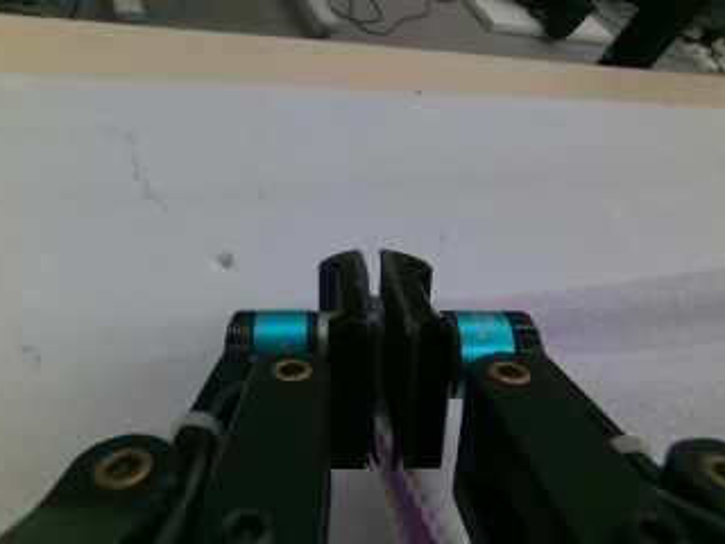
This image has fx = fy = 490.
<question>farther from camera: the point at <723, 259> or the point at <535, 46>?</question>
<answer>The point at <535, 46></answer>
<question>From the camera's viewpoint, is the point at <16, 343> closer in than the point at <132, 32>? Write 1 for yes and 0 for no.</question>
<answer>1</answer>
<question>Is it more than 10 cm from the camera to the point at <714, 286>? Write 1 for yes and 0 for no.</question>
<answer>1</answer>
